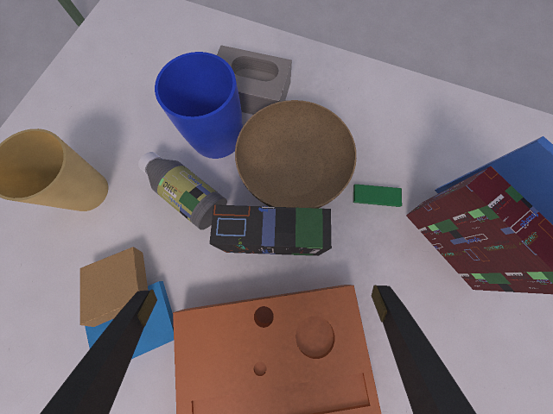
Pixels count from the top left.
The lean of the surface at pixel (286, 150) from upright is 90°.
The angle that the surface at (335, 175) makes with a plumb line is 47°.
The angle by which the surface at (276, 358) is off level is 0°.
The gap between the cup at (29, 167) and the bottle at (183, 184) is 0.056 metres.
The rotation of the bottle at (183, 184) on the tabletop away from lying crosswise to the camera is 39°.
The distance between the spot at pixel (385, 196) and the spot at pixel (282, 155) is 0.159 metres.
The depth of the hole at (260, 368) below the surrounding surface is 0.005 metres.
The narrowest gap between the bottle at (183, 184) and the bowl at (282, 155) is 0.032 metres.
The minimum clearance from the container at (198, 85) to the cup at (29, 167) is 0.117 metres.
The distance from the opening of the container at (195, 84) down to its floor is 0.104 metres.
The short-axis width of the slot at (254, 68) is 0.037 metres.
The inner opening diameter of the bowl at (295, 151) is 0.153 metres.
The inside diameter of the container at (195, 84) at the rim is 0.086 metres.
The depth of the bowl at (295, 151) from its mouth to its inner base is 0.049 metres.
